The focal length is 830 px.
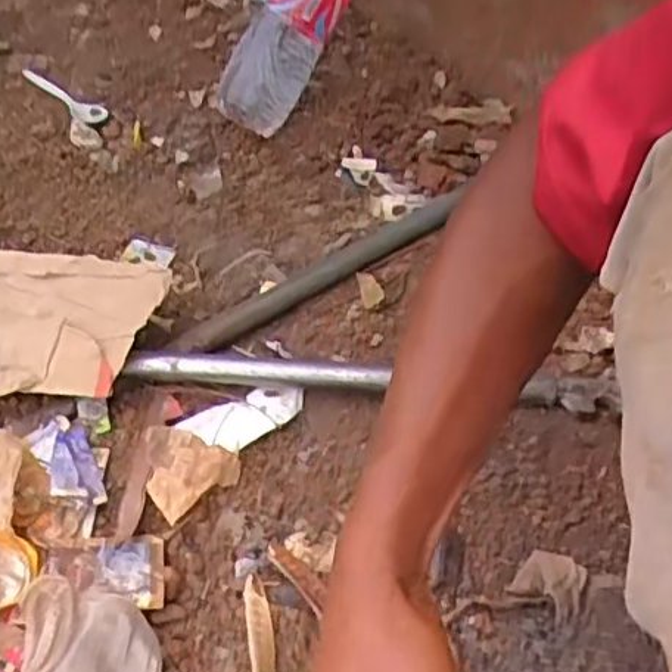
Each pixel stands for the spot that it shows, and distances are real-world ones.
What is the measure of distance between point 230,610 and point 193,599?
0.104ft

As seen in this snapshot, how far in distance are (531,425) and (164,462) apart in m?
0.29

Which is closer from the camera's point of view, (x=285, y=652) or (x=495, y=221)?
(x=495, y=221)

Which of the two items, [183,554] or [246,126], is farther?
[246,126]

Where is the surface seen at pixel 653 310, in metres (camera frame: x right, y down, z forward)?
(0.082, -0.007, 0.215)

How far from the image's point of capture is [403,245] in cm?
82.7

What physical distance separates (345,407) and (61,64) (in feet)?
2.13

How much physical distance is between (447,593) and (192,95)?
706 mm

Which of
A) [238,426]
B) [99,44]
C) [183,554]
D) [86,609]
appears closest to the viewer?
[86,609]

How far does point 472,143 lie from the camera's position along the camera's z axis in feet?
3.10

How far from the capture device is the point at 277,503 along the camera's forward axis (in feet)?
2.11

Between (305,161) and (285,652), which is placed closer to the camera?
(285,652)

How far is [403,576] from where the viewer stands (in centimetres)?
34.6

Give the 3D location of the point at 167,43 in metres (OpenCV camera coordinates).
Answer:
(-0.224, -0.388, 1.100)

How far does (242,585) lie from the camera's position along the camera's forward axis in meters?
0.60

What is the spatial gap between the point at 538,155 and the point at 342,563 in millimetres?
194

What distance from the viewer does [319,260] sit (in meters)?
0.83

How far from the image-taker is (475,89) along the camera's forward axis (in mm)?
935

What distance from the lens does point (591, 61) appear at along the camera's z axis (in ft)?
1.20

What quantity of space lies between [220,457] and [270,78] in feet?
1.58

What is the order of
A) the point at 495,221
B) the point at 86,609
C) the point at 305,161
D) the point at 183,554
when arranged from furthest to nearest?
the point at 305,161 > the point at 183,554 > the point at 86,609 > the point at 495,221

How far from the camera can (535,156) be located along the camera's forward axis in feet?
1.19

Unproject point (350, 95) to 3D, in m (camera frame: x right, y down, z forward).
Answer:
(0.017, -0.289, 0.994)
